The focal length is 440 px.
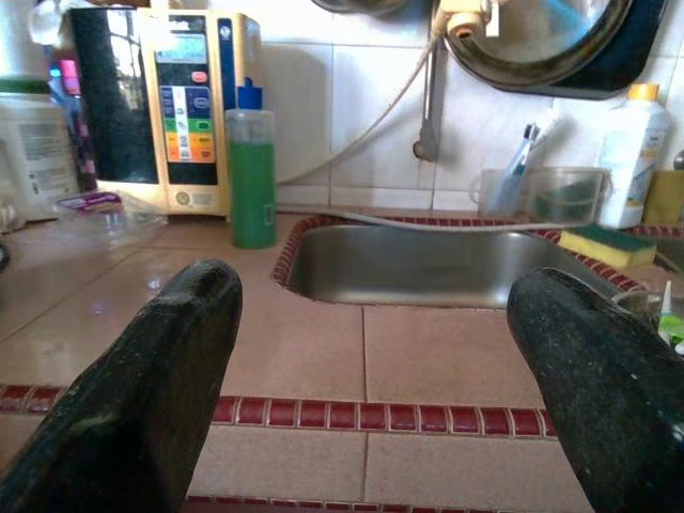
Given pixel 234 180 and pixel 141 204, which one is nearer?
pixel 234 180

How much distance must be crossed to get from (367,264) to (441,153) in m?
0.23

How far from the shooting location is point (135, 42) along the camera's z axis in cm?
53.6

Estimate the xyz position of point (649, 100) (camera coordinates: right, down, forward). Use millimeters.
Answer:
(457, -230, 648)

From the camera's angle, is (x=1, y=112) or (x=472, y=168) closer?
(x=1, y=112)

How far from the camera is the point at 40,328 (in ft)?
1.16

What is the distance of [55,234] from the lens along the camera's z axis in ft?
1.84

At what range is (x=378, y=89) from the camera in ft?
2.33

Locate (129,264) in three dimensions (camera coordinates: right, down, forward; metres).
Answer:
(-0.240, 0.012, 0.481)

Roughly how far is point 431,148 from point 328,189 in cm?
18.9

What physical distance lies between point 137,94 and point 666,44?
0.80 m

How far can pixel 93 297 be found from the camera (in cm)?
40.6

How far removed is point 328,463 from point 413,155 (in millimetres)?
574

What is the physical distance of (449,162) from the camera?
2.459 feet

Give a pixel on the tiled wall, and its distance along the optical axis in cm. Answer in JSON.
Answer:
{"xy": [363, 119], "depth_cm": 72.7}

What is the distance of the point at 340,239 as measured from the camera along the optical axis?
27.43 inches

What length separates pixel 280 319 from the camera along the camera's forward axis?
0.38 meters

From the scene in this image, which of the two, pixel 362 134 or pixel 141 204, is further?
pixel 362 134
